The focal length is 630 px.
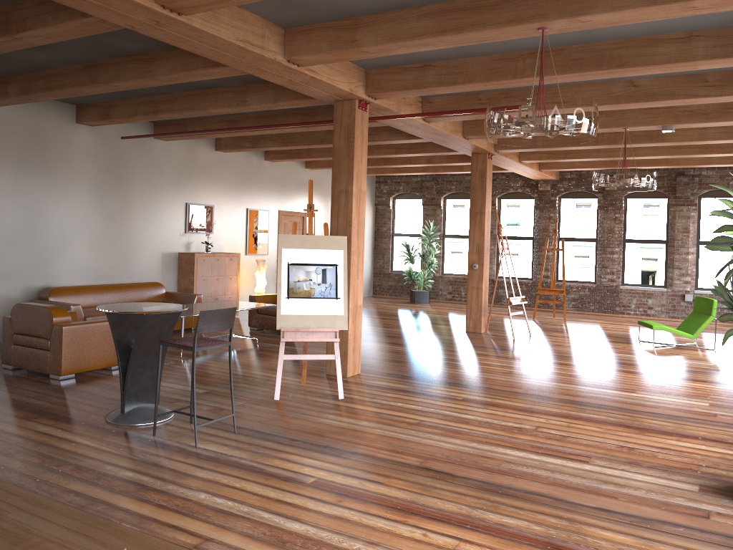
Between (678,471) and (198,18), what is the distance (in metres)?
4.74

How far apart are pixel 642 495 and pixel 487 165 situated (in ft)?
24.6

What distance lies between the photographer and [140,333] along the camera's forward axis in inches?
199

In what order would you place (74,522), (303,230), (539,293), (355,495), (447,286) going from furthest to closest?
(447,286), (303,230), (539,293), (355,495), (74,522)

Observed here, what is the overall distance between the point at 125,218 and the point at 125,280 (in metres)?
1.01

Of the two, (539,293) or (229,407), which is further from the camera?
(539,293)

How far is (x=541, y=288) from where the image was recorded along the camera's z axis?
516 inches

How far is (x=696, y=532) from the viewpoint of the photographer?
11.3 feet

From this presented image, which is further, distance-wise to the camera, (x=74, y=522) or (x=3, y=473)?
(x=3, y=473)

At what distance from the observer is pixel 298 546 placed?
10.3 ft

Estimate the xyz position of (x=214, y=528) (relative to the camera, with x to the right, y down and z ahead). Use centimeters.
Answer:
(-79, 148, 331)

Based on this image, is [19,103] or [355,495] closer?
[355,495]

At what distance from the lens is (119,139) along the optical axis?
33.1 ft

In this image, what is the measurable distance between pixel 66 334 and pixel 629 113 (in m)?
7.28

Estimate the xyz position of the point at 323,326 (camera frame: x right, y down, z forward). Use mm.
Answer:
(-415, 792, 6182)

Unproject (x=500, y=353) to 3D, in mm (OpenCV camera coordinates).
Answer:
(1889, 1516, 8927)

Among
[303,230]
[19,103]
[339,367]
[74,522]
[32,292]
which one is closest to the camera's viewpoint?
[74,522]

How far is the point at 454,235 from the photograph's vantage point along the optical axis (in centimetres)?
1642

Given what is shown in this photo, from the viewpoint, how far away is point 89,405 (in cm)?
558

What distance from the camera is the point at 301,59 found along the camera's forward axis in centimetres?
567

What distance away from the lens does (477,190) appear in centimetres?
1090

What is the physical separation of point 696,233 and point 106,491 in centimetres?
1327

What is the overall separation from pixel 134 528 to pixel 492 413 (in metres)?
3.39
